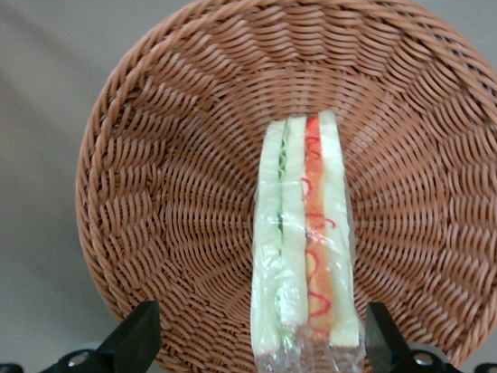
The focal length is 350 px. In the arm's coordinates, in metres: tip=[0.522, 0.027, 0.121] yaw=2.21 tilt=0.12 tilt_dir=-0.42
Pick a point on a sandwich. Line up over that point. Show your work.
Sandwich: at (303, 245)
Going straight down, the gripper lands at: (265, 307)
Error right in the picture ≈ 0.016 m
Error up in the picture ≈ 0.023 m
Picture right, in the arm's axes = (cos(yaw), sin(yaw)) = (cos(2.21), sin(2.21)) = (-0.597, 0.803)
Picture up, in the arm's axes = (-sin(yaw), cos(yaw)) = (-0.803, -0.597)
Move = error right * picture right + error up * picture up = 0.016 * (-0.597, 0.803) + 0.023 * (-0.803, -0.597) = (-0.028, -0.001) m
Target = tip + move = (0.522, 0.027) + (-0.028, -0.001) = (0.494, 0.026) m
Distance to move = sqrt((-0.028)^2 + (-0.001)^2) = 0.028 m
Lined up before moving (within 0.02 m)? 0.028 >= 0.02, so no
